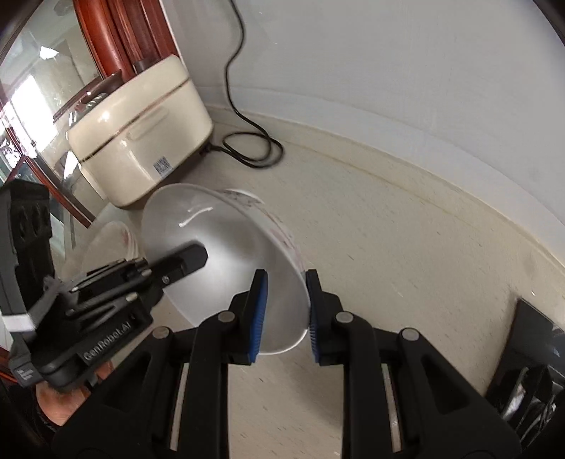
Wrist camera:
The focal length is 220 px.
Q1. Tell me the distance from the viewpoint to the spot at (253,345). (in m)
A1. 0.069

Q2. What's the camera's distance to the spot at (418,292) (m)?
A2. 0.200

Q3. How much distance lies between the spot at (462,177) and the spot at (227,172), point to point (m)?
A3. 0.358

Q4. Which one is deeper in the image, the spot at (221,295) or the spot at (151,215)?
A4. spot at (221,295)

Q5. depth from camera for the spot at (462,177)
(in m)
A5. 0.202

